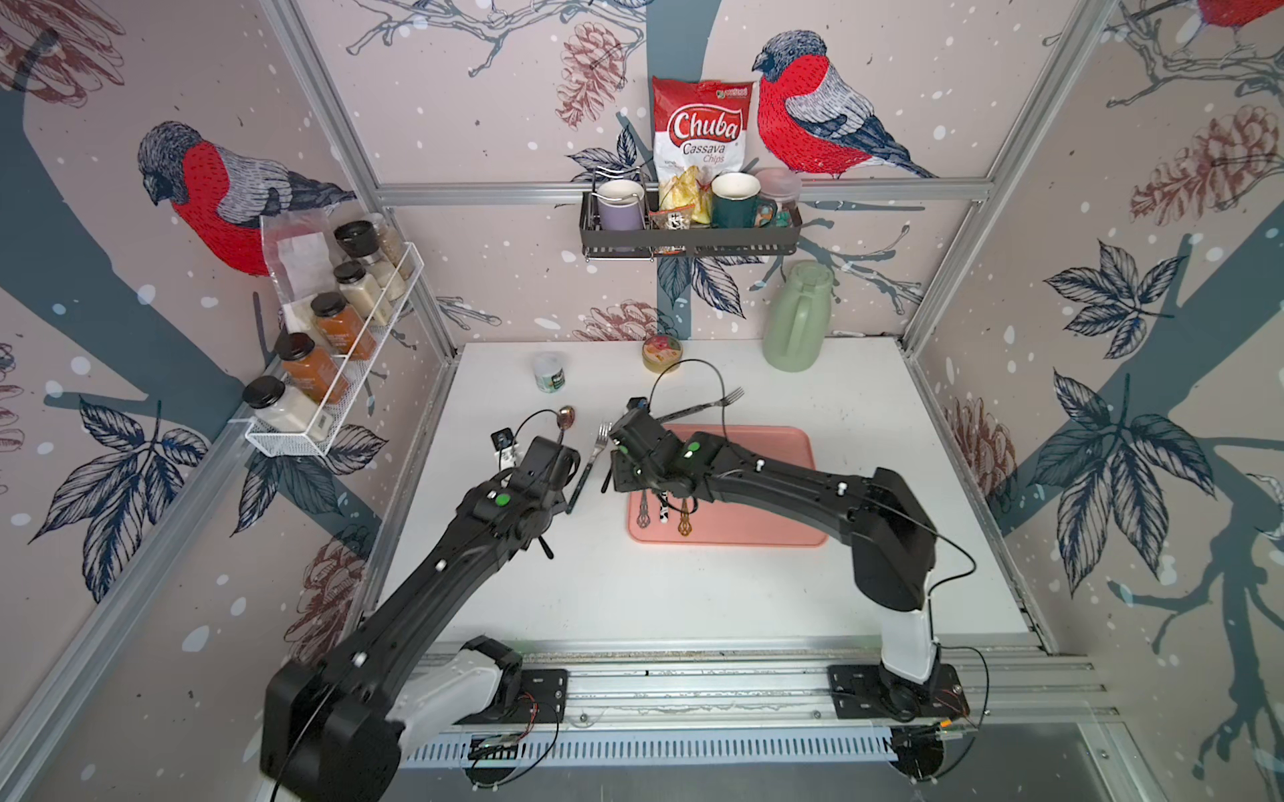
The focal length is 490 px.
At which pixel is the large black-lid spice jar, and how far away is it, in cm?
(358, 238), 79.6 cm
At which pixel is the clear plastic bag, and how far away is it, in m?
(300, 246), 0.712 m
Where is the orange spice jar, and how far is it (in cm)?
(318, 375), 67.5 cm
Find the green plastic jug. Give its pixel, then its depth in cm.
(794, 332), 103.1 cm
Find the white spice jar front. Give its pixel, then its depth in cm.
(277, 406), 60.8 cm
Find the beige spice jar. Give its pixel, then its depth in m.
(358, 290), 0.770 m
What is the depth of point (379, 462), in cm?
98.9
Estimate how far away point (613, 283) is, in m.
1.17
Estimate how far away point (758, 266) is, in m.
1.14
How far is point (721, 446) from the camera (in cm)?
61.8
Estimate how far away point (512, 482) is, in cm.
61.5
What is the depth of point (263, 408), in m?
0.60
